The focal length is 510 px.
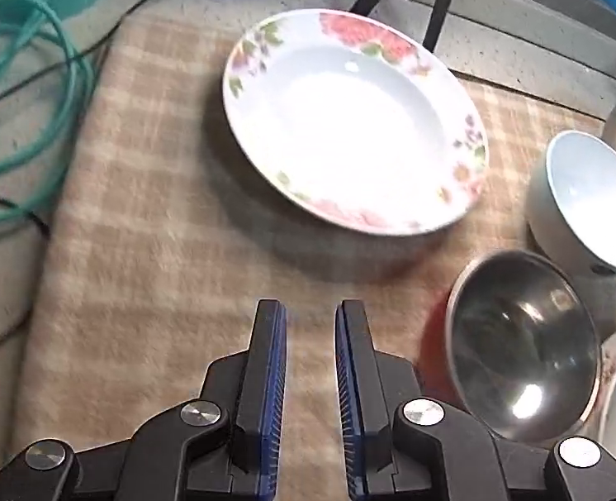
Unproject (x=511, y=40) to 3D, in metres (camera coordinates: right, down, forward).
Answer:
(0.236, -0.234, 0.513)

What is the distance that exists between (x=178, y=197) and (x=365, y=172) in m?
0.121

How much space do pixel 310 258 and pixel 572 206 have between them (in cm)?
21.1

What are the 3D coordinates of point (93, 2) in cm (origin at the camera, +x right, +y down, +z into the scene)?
(-17.5, -19.4, 34.7)

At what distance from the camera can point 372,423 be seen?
0.266 feet

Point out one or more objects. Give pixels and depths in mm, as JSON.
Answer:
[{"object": "checked cloth", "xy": [154, 294], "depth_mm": 251}]

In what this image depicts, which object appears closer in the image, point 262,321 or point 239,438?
point 239,438

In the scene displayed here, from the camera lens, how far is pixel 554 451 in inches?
2.79

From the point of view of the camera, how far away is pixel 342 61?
1.120ft

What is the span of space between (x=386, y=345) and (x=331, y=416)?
52mm

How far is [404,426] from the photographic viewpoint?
8.0 centimetres

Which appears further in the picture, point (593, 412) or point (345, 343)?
point (593, 412)

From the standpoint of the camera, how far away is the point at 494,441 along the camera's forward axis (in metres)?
0.075

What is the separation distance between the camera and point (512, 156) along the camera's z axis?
1.242 feet

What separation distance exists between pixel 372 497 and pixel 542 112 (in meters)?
0.435

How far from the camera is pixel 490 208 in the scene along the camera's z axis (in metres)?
0.347

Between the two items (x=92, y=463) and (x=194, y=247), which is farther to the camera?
(x=194, y=247)

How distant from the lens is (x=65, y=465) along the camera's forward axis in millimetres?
69
